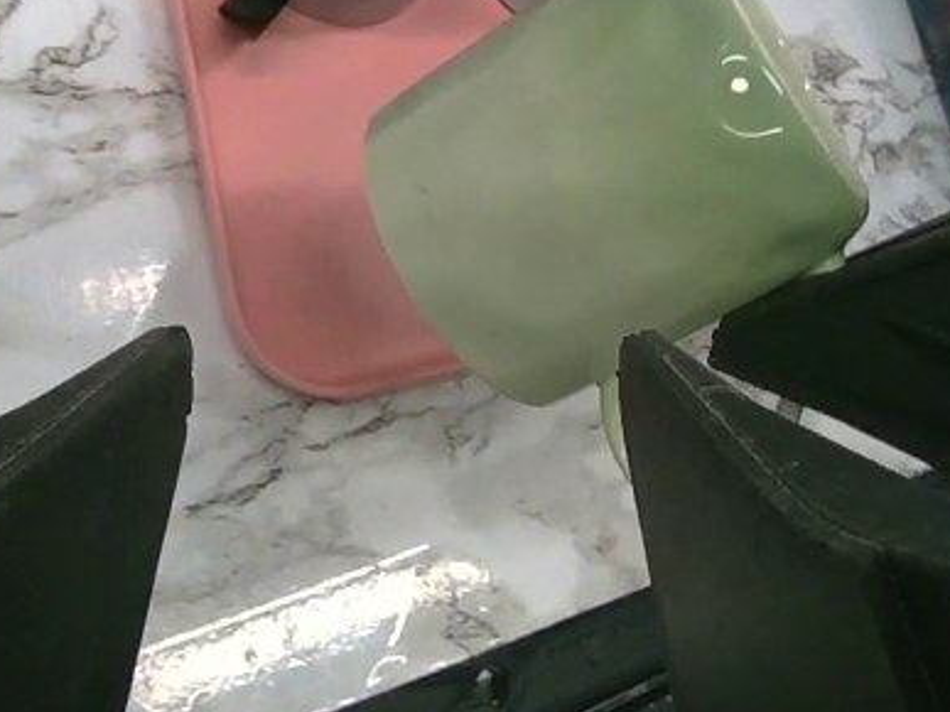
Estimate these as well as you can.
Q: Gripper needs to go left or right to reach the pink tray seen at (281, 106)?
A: left
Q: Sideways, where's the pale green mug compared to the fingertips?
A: 42 millimetres to the right
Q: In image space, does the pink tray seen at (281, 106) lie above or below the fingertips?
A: above
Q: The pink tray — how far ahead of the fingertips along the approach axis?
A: 151 millimetres
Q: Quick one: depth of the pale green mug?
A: 187 millimetres
